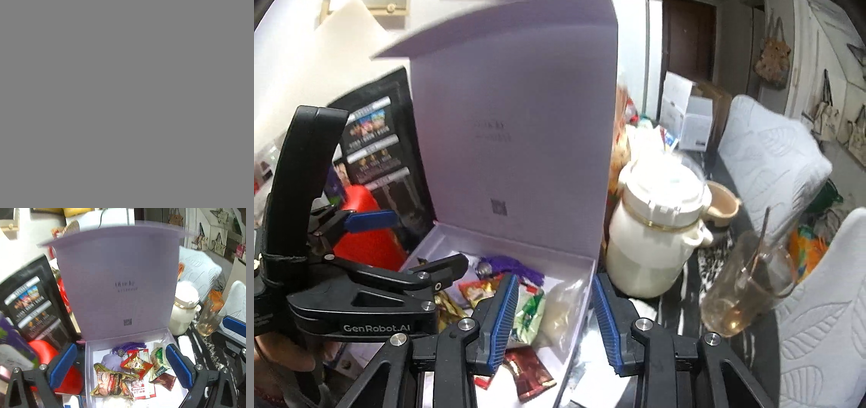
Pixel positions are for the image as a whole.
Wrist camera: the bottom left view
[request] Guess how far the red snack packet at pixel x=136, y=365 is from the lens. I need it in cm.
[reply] 21.7 cm.
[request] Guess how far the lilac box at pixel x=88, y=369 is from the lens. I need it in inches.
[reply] 8.5 in.
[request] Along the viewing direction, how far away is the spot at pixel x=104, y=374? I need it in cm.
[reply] 19.1 cm.
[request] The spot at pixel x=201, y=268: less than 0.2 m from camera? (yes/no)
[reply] No.
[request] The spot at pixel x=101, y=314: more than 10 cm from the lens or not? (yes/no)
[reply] Yes.
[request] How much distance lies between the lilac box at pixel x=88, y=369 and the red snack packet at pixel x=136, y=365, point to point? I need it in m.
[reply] 0.111 m.
